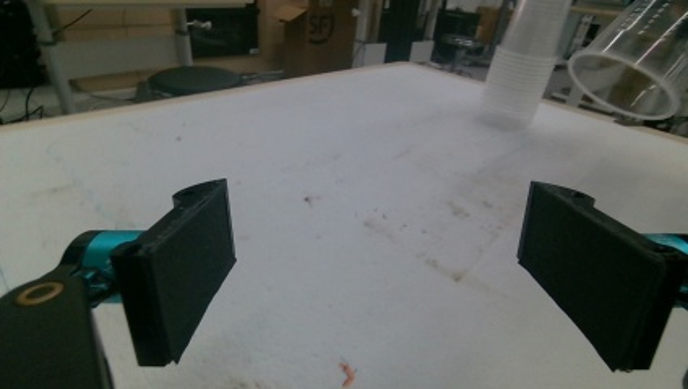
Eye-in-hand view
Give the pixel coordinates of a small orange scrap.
(348, 373)
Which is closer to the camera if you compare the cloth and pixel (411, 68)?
Not found.
